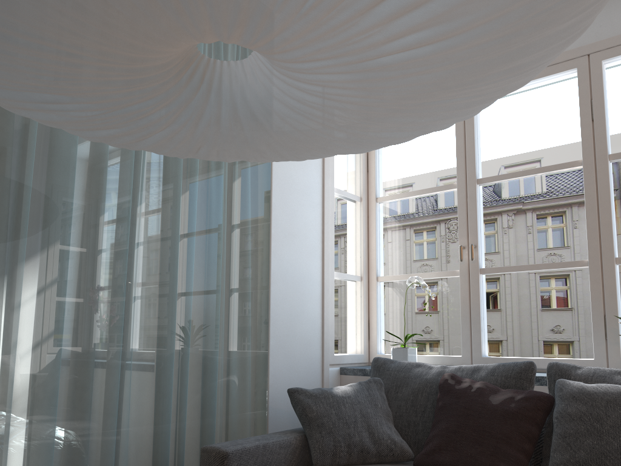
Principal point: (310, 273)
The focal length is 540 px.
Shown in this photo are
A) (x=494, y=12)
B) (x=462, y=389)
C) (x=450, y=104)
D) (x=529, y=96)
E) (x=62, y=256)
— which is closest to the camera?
(x=494, y=12)

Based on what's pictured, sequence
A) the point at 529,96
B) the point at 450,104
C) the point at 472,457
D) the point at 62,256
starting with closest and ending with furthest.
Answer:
the point at 450,104
the point at 62,256
the point at 472,457
the point at 529,96

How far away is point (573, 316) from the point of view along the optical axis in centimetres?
5401

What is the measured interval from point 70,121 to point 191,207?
123 cm

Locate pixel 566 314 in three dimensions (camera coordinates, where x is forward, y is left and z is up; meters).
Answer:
(54.48, -25.97, -4.19)

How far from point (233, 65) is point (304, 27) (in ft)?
1.06

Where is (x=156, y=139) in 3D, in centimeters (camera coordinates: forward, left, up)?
(130, 37, 32)

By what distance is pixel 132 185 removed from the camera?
220 centimetres

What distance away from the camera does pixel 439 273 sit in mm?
3248

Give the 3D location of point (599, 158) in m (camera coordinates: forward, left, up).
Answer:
(2.74, -1.48, 0.59)

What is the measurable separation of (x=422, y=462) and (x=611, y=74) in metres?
27.9

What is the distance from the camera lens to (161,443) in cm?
221

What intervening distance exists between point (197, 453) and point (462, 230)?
1.92 metres

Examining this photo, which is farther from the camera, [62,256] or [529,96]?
[529,96]

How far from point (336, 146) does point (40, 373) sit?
1302 mm

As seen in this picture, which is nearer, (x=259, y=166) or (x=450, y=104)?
(x=450, y=104)

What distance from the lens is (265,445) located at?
86.0 inches

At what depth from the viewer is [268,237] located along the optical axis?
2.82 m

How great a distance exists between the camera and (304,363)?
117 inches

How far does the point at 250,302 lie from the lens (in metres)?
2.68

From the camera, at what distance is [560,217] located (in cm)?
5543

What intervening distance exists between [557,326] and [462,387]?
58.3m

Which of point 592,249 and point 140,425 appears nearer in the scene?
point 140,425
